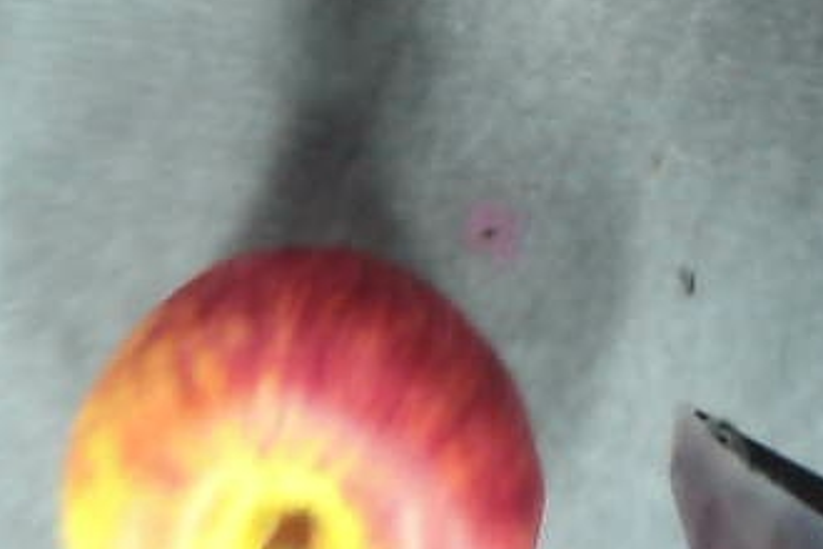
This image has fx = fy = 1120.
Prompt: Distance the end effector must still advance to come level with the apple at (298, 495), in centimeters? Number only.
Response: 1.5

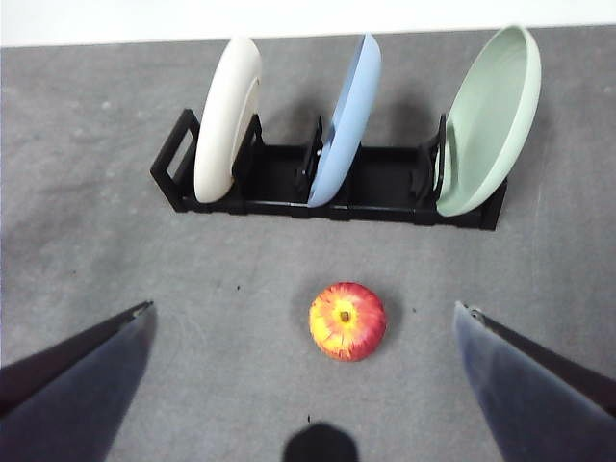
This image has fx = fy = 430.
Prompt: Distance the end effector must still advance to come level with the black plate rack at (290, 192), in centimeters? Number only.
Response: 42.7

